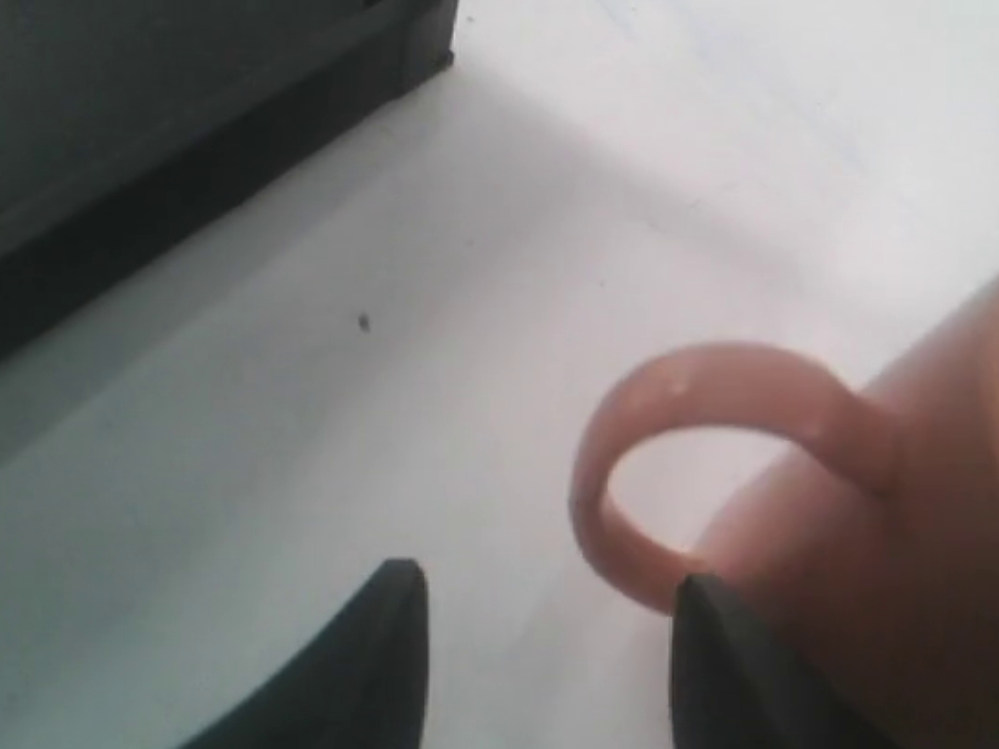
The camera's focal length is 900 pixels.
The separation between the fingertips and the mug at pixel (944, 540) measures 2.1 in.
